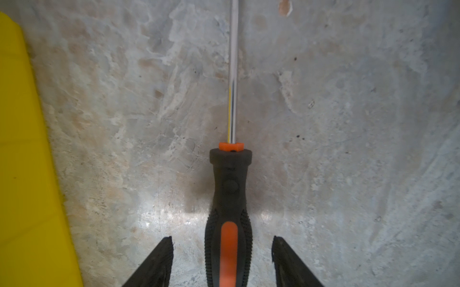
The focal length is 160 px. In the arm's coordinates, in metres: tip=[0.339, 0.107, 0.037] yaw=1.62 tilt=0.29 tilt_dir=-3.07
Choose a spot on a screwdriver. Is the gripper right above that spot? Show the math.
Screwdriver: pixel (229, 189)
Going straight down, the gripper lands at: (226, 239)
Error right in the image: about 0.001 m
Error up in the image: about 0.029 m
Image right, in the arm's axes = (cos(yaw), sin(yaw)) = (cos(1.62), sin(1.62)) = (-0.049, 0.999)
Image up, in the arm's axes = (-sin(yaw), cos(yaw)) = (-0.999, -0.049)
Move = error right * image right + error up * image up = 0.001 * (-0.049, 0.999) + 0.029 * (-0.999, -0.049) = (-0.029, 0.000) m
Target = tip + move = (0.339, 0.107) + (-0.029, 0.000) = (0.310, 0.107) m
Distance to move = sqrt((-0.029)^2 + 0.000^2) = 0.029 m
Lined up (within 0.02 m)? 0.029 >= 0.02, so no
